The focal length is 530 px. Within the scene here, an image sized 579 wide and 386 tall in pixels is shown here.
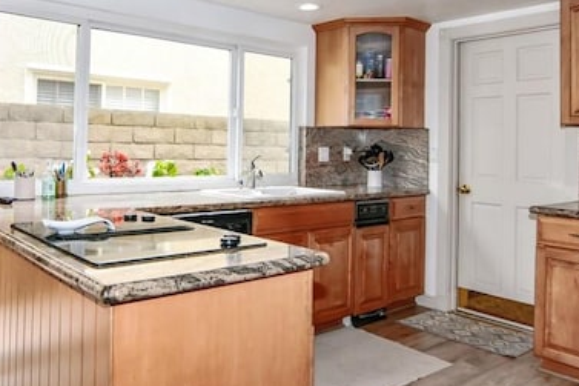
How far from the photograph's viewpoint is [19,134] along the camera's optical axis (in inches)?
110

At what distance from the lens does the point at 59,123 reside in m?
2.96

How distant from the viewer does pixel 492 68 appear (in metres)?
4.09

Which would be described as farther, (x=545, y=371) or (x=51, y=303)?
(x=545, y=371)

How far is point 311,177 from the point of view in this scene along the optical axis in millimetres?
4311

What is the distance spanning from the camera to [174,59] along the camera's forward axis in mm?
3571

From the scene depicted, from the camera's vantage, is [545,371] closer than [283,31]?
Yes

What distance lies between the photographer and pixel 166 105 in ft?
11.6

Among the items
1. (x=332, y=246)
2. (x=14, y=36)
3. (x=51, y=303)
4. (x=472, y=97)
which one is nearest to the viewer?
(x=51, y=303)

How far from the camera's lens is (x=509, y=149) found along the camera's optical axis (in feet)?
13.3

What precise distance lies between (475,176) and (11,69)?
337 cm

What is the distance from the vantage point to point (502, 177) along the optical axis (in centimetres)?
410

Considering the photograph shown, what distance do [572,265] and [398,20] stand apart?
202 cm

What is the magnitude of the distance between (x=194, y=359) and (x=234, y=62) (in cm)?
303

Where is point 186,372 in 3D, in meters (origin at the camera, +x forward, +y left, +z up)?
(1.18, 0.23, -0.39)

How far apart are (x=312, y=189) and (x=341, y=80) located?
0.89 meters

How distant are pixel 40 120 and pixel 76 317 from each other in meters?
2.07

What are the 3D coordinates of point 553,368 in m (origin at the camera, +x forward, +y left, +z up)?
(3.21, -1.43, -0.94)

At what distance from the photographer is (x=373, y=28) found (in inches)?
159

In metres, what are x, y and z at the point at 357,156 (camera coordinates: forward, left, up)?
(4.66, -0.57, 0.33)

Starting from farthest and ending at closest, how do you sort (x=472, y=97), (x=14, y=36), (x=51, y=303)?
(x=472, y=97)
(x=14, y=36)
(x=51, y=303)

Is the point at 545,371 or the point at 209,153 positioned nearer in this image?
the point at 545,371

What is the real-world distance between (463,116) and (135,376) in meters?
3.72
